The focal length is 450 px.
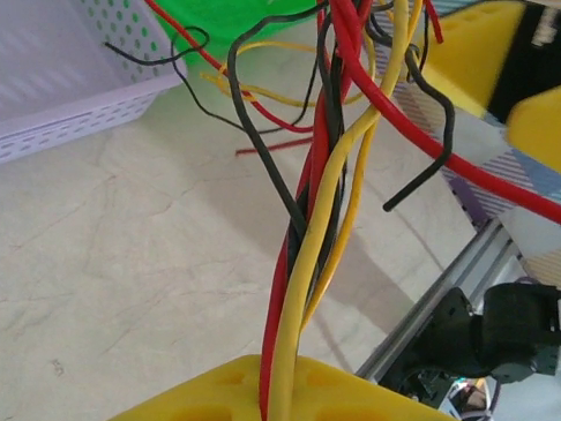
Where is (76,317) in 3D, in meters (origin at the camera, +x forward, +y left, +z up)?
(0.330, 0.150, -0.079)

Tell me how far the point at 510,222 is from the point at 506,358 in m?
0.376

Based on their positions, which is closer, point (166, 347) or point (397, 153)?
point (166, 347)

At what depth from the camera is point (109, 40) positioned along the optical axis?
41.3cm

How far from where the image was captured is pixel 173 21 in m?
0.372

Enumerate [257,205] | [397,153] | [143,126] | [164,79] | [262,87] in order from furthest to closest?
[397,153] > [262,87] > [257,205] > [143,126] > [164,79]

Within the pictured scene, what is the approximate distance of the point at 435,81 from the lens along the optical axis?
0.221 metres

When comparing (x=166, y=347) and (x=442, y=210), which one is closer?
(x=166, y=347)

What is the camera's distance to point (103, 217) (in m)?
0.369

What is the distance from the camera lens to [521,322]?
43.2 cm

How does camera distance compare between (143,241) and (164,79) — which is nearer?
(164,79)

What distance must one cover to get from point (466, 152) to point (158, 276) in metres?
0.575

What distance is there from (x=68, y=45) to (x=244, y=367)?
16.22 inches

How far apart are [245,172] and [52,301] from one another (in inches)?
8.89

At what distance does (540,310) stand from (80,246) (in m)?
0.420

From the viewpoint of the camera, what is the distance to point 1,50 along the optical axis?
0.367 m

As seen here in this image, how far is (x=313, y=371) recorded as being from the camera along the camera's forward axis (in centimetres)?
8.3

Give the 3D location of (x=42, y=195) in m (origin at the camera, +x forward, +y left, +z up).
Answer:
(0.347, 0.185, 0.012)

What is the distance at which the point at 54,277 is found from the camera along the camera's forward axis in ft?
1.088

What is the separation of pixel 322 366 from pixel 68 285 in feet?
0.990

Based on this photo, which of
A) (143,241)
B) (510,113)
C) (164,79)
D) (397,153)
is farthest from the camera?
(397,153)

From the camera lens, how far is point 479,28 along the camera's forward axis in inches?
8.34

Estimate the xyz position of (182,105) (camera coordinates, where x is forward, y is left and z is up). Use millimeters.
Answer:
(461, 100, 107)
